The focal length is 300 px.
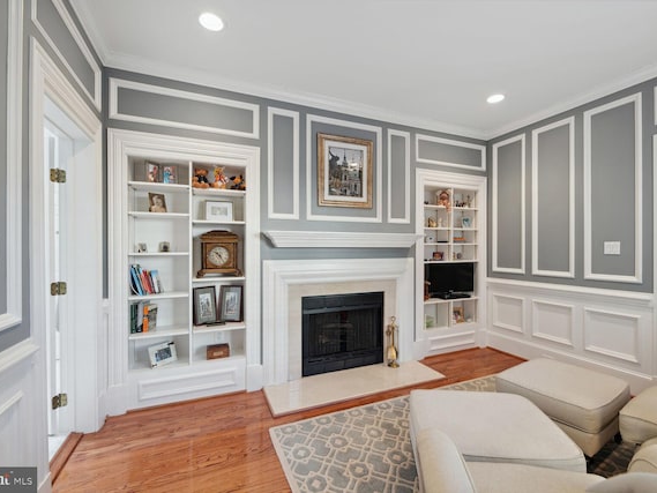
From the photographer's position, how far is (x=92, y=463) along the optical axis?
5.91ft

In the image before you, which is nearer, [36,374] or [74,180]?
[36,374]

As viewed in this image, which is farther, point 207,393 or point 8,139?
point 207,393

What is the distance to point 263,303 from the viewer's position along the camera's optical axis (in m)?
2.75

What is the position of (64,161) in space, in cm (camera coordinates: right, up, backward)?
(-180, 58, -202)

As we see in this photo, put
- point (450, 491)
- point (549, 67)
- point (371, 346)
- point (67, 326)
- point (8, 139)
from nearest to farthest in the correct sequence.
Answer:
point (450, 491) < point (8, 139) < point (67, 326) < point (549, 67) < point (371, 346)

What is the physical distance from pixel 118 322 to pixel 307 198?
74.9 inches

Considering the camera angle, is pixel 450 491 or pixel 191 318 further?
pixel 191 318

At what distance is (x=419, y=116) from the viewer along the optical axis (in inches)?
133

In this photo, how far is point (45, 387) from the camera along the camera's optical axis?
1381mm

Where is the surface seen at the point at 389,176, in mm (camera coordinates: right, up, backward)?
(684, 787, -3335)

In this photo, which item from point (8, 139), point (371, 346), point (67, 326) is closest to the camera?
point (8, 139)

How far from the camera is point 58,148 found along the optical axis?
1.99 metres

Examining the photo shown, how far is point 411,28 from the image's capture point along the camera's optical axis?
79.8 inches

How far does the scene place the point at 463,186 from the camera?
3.78 m

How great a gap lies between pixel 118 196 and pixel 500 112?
383cm

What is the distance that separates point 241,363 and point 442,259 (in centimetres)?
269

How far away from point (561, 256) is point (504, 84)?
1863 millimetres

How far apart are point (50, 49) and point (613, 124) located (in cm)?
424

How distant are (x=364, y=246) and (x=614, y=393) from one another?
207 cm

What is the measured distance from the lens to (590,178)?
293 cm

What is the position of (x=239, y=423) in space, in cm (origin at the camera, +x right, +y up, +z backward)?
(-67, -132, -222)

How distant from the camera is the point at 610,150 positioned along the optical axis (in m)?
2.80
